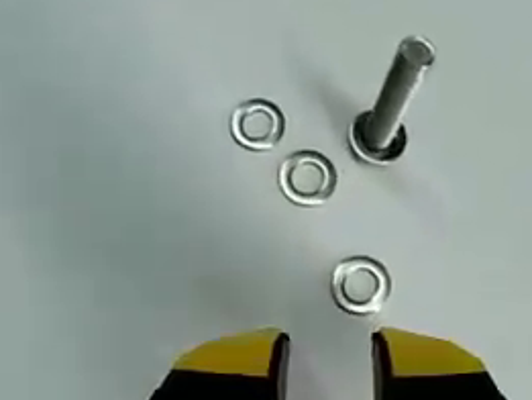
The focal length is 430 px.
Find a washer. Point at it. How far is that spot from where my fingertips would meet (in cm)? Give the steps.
Where the fingertips would meet: at (352, 316), depth ≈ 12.8 cm
Washer: at (251, 109), depth ≈ 15.3 cm
Forward = object depth - fingertip depth = 15.3 - 12.8 = 2.5 cm
Right of the fingertips ≈ -3.5 cm
Down from the fingertips ≈ -6.7 cm
Distance = √(forward² + right² + down²) = √(2.5² + (-3.5)² + (-6.7)²) = 8.0 cm
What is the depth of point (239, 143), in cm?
14.9
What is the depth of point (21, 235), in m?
0.13
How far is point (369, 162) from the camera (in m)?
0.15
